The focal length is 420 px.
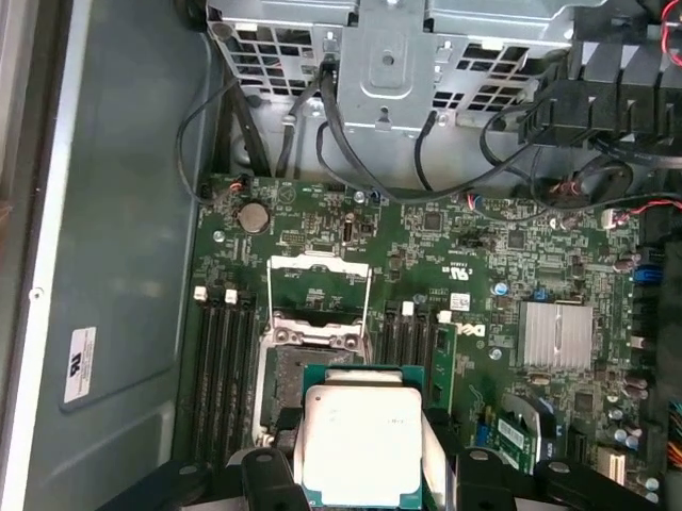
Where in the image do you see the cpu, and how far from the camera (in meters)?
(356, 442), 0.154 meters

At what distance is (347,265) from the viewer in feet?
0.949

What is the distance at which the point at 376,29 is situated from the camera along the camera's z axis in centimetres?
21.7

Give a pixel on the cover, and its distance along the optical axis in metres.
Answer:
(318, 263), 0.289 metres

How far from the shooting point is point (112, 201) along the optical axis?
0.636ft

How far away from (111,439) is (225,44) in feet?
0.736

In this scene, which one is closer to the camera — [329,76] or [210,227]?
[329,76]

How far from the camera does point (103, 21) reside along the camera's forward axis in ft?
0.574

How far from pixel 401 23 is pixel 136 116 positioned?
0.142 metres

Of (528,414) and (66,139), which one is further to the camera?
(528,414)

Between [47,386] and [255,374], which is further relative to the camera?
[255,374]

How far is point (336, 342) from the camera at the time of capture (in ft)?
0.924

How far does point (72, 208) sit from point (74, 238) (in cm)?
1.2

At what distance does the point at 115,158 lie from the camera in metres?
0.193

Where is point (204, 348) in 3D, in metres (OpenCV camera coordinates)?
(-0.090, 0.060, 0.284)

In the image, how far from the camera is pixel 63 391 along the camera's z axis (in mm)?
170

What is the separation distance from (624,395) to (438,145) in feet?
0.699

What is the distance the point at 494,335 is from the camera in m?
0.285

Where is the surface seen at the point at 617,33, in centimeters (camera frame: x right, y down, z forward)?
(14.4, -11.7, 21.5)
